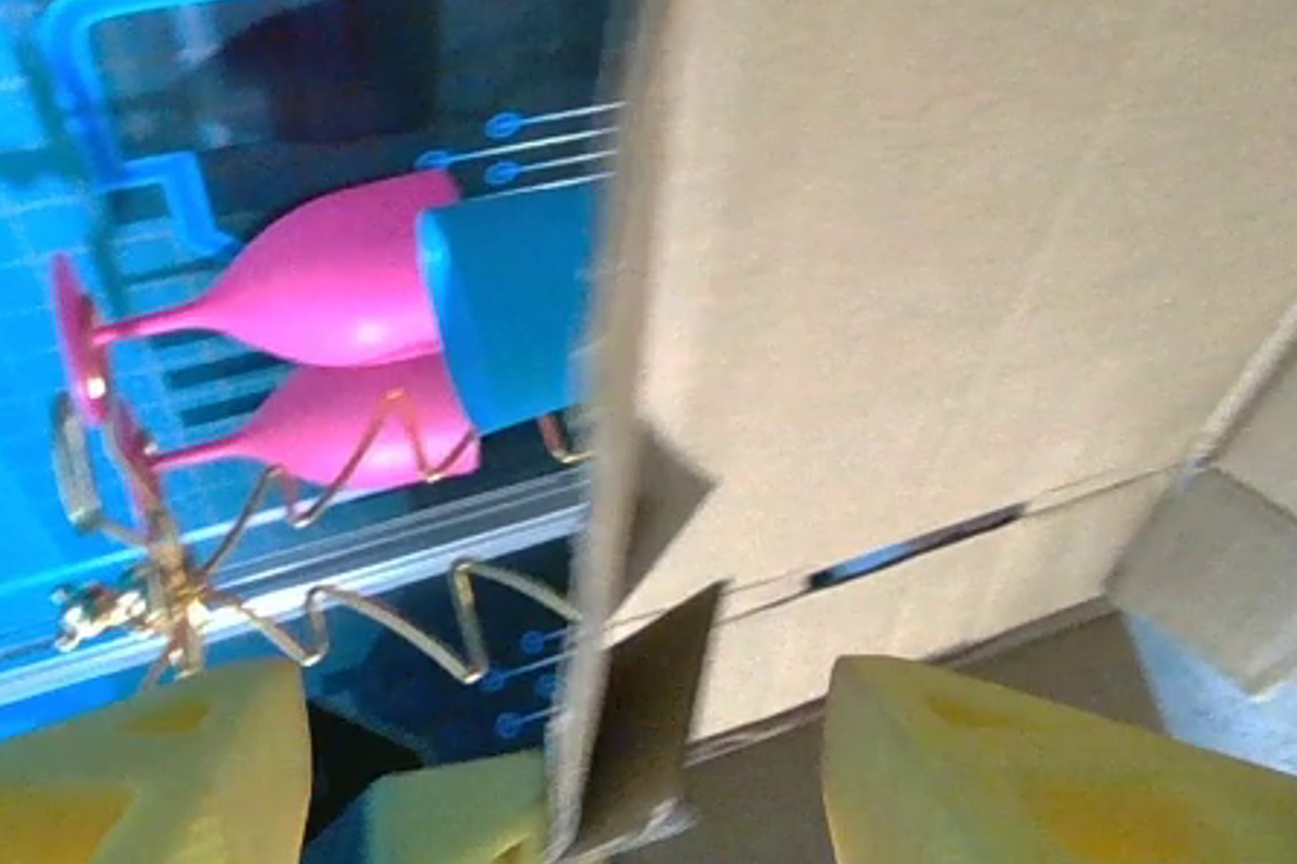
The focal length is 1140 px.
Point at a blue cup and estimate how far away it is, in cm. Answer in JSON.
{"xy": [507, 260], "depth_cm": 38.3}
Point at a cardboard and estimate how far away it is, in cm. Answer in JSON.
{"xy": [1051, 21], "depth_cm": 14.7}
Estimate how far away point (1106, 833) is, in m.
0.071
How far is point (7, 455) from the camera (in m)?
0.691
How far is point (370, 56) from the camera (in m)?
0.544
